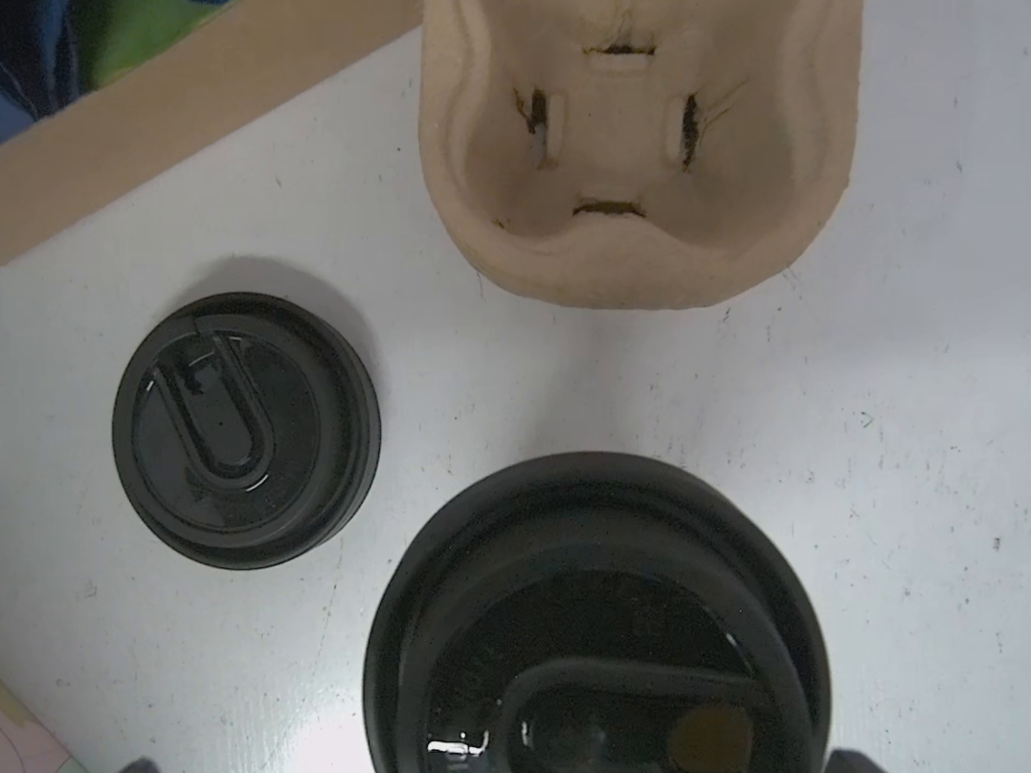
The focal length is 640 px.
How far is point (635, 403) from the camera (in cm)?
22.7
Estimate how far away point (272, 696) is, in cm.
24.0
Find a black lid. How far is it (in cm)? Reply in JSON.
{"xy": [245, 404], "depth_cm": 20.7}
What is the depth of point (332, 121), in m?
0.232
